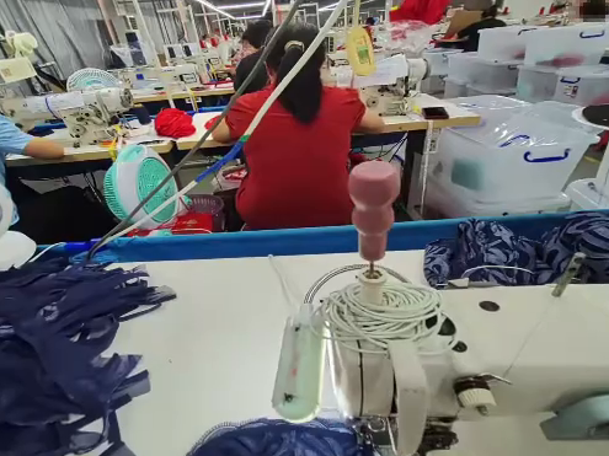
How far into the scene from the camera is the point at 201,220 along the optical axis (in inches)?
55.04

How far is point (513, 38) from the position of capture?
3527 mm

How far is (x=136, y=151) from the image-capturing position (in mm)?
1142

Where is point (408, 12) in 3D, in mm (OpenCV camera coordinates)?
(393, -1106, 1511)

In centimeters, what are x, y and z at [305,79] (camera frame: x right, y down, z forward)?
(-0.1, -51.5, 100.0)

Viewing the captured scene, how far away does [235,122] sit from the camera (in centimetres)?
113.4

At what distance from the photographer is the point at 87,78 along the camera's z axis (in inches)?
61.78

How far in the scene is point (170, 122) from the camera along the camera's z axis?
140.6 centimetres

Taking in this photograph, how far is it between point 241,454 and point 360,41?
520 millimetres

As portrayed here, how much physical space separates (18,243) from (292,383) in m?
0.696

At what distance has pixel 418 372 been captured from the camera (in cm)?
17.6

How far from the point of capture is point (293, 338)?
0.826ft

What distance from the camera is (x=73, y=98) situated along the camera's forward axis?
1328mm

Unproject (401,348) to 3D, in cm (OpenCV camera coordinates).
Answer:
(4.4, 7.5, 18.8)

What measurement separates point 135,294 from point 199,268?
0.108 meters

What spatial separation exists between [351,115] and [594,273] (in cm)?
83.5
